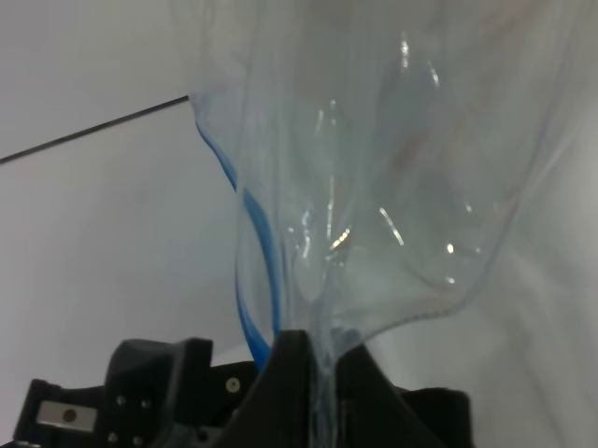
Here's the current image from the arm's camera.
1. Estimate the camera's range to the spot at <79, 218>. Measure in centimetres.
54.3
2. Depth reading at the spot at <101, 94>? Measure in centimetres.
50.8
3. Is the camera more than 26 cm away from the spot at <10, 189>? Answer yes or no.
Yes
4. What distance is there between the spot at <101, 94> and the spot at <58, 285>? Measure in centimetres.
18.7
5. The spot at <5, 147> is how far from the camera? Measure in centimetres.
54.4
